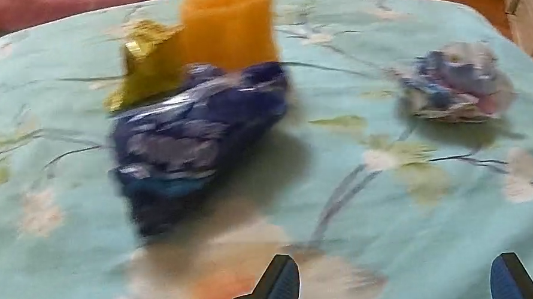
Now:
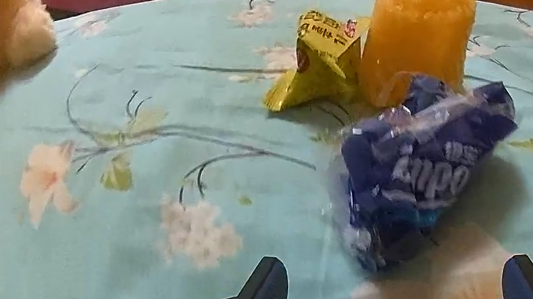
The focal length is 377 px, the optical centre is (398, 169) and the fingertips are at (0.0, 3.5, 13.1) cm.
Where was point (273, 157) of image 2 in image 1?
[105, 149]
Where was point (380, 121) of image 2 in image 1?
[144, 107]
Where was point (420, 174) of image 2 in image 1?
[160, 149]
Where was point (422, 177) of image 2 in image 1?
[163, 152]
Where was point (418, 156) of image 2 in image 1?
[159, 133]
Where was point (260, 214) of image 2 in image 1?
[83, 195]
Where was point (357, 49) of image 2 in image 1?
[170, 50]
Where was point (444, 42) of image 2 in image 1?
[235, 33]
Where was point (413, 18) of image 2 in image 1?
[205, 16]
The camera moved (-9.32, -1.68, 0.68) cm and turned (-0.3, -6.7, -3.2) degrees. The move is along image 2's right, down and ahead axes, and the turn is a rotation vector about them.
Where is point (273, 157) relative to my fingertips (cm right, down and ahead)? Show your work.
Same point in image 1: (105, 149)
Lens distortion: too large to triangulate
Depth by eye ~ 19.1 cm
Right of the camera ~ -6.6 cm
Down from the camera ~ -0.6 cm
Offset = (right, down, depth) - fingertips = (-6.6, -0.6, 19.1) - (0.0, 3.5, 13.1) = (-6.6, -4.1, 6.0) cm
Between the fingers? no
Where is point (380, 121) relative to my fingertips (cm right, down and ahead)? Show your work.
Same point in image 1: (144, 107)
Lens distortion: too large to triangulate
Depth by eye ~ 14.9 cm
Right of the camera = (x - centre x) * depth / focal length = (380 - 398) * 14.9 / 377 = -0.7 cm
Down from the camera = (y - centre y) * depth / focal length = (121 - 169) * 14.9 / 377 = -1.9 cm
Offset = (right, down, depth) - fingertips = (-0.7, -1.9, 14.9) - (0.0, 3.5, 13.1) = (-0.7, -5.4, 1.8) cm
Between the fingers? no
